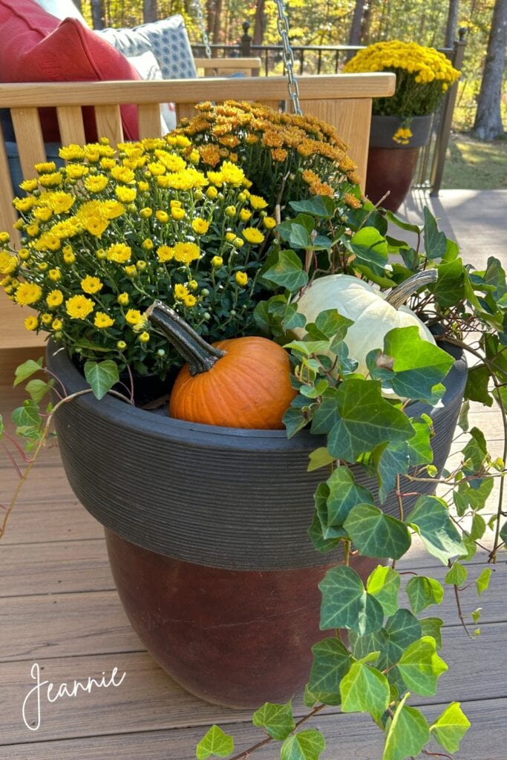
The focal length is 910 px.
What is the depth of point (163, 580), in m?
1.144
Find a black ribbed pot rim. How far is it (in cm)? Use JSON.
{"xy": [205, 478], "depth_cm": 95.1}
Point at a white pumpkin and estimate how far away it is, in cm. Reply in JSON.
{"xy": [358, 311], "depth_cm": 106.6}
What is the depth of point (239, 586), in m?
1.109
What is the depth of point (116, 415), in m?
0.983
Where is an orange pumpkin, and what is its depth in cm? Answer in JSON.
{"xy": [226, 378], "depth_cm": 104.2}
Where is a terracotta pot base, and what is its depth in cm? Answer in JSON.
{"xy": [224, 623], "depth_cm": 114.0}
